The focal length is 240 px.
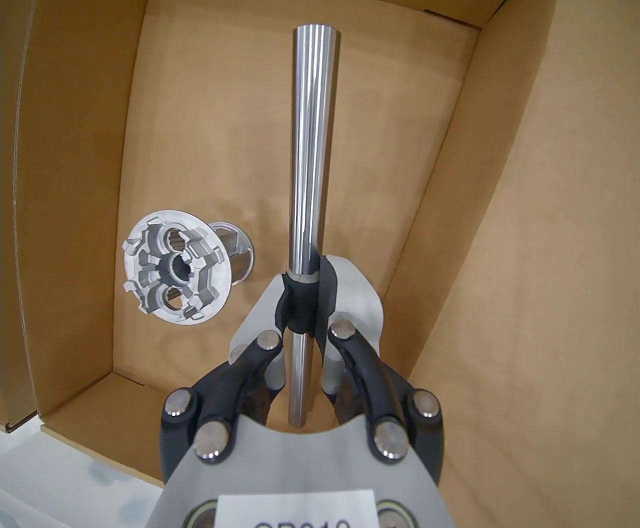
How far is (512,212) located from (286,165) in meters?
0.12

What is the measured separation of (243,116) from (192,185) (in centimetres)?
5.7

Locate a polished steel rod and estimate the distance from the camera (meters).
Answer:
[313, 151], 0.093 meters

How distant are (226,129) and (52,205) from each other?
11.1 centimetres

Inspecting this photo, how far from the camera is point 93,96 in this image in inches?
5.31

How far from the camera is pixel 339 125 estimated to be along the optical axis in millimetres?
146

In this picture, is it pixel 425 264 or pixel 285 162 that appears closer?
pixel 425 264

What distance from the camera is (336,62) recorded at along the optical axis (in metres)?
0.08

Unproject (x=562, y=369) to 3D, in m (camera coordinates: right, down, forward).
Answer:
(0.102, 0.046, 0.092)

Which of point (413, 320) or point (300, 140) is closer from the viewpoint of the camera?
point (300, 140)

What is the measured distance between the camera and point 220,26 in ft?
0.47

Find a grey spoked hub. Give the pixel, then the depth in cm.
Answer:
(174,267), 12.9 cm

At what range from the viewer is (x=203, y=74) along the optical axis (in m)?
0.15

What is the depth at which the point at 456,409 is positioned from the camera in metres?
0.10

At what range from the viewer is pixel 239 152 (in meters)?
0.16

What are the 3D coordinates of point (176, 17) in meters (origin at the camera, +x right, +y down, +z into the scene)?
(-0.087, -0.154, 0.145)

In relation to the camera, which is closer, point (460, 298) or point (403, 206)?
point (460, 298)

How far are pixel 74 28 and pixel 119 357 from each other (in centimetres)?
23.3

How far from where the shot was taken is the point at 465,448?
0.10m
